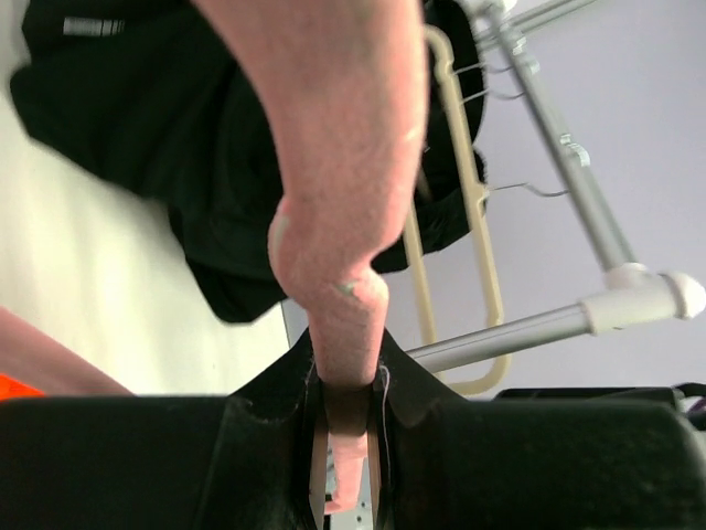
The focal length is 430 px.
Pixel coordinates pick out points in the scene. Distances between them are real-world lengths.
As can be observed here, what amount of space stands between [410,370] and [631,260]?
0.26 meters

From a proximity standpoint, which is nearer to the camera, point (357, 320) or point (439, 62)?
point (357, 320)

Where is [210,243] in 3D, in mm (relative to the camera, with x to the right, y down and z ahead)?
(-195, -35, 579)

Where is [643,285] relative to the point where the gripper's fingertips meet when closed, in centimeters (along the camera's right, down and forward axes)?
(18.1, -0.9, 11.4)

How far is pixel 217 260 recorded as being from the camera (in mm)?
604

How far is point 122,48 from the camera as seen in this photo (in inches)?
17.80

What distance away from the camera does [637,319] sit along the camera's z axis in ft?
0.86

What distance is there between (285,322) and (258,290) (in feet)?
0.81

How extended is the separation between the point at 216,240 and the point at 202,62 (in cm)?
21.9

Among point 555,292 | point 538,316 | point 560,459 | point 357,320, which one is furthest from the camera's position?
point 555,292

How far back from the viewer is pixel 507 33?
0.50 meters

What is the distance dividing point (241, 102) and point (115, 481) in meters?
0.49

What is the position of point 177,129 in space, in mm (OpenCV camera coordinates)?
(-203, -159, 489)

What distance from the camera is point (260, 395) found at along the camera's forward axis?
0.259ft

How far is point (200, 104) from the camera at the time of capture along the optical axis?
0.47 metres

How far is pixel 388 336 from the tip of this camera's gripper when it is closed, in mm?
31

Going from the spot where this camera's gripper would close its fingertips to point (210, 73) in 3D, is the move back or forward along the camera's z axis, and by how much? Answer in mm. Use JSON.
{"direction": "forward", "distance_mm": 305}

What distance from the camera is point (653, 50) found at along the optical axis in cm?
79.8

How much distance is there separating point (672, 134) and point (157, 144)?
2.796 feet

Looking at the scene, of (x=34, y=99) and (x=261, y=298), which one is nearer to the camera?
(x=34, y=99)

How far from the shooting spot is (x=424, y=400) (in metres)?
0.08

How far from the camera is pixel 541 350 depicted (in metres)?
0.79

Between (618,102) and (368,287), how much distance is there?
94.8 cm

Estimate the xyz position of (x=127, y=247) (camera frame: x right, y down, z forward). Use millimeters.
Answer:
(-308, -29, 579)

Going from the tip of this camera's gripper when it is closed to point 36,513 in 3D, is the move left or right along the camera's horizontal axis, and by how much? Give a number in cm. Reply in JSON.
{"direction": "left", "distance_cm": 2.0}

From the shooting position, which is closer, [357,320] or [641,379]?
[357,320]

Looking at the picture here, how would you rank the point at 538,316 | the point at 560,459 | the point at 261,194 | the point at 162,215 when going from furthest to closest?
1. the point at 162,215
2. the point at 261,194
3. the point at 538,316
4. the point at 560,459
